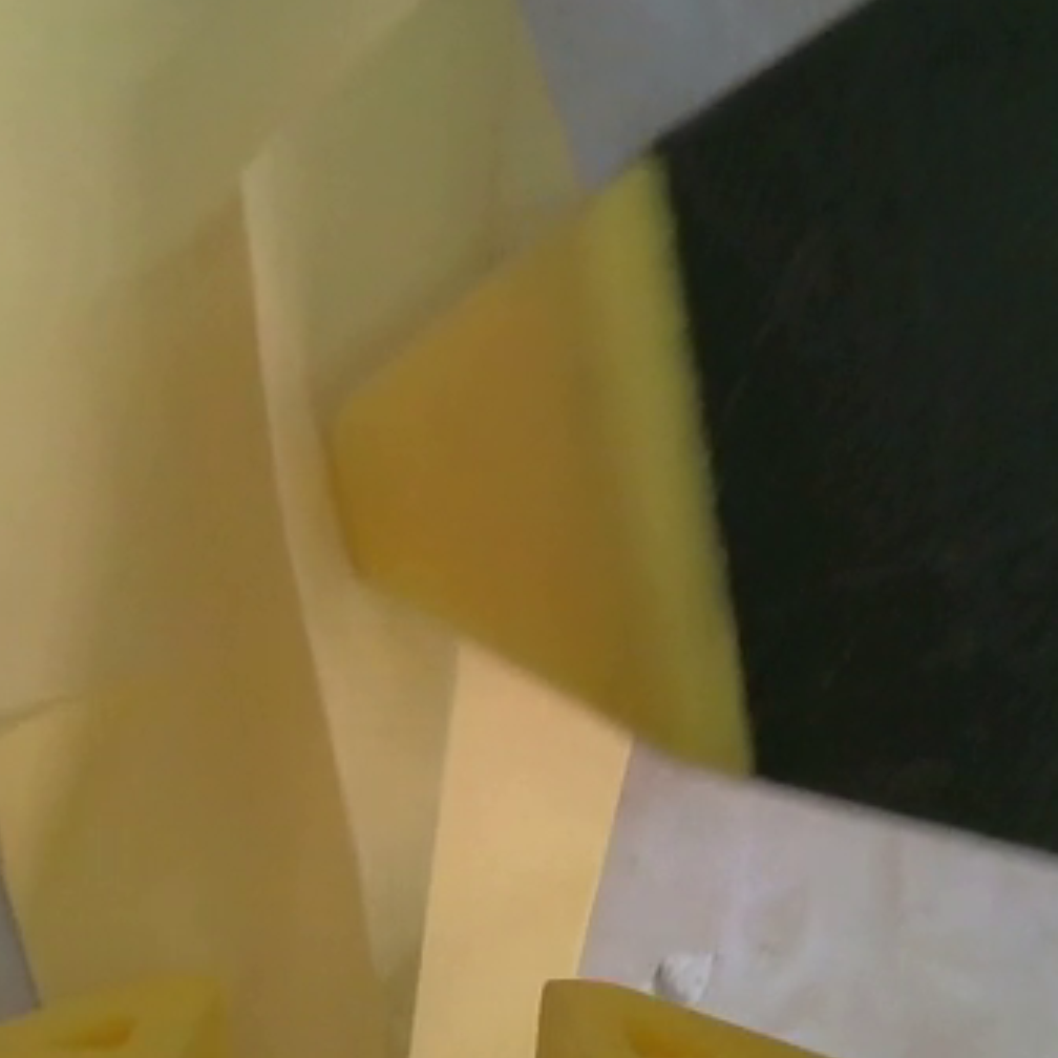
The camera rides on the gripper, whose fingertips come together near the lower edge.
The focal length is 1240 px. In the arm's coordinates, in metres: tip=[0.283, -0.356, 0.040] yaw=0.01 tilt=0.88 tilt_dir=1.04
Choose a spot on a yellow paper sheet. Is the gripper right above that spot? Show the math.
Yellow paper sheet: pixel (149, 108)
Where the gripper would land: (259, 1016)
Error right in the picture ≈ -0.017 m
Error up in the picture ≈ 0.086 m
Picture right, in the arm's axes = (cos(yaw), sin(yaw)) = (cos(0.01), sin(0.01)) = (1.000, 0.010)
Picture up, in the arm's axes = (-sin(yaw), cos(yaw)) = (-0.010, 1.000)
Move = error right × picture right + error up × picture up = -0.017 × (1.000, 0.010) + 0.086 × (-0.010, 1.000) = (-0.018, 0.086) m
Target = tip + move = (0.283, -0.356) + (-0.018, 0.086) = (0.265, -0.270) m
Length of the move = √((-0.018)² + 0.086²) = 0.088 m
Lined up (within 0.02 m)? 0.088 ≥ 0.02, so no
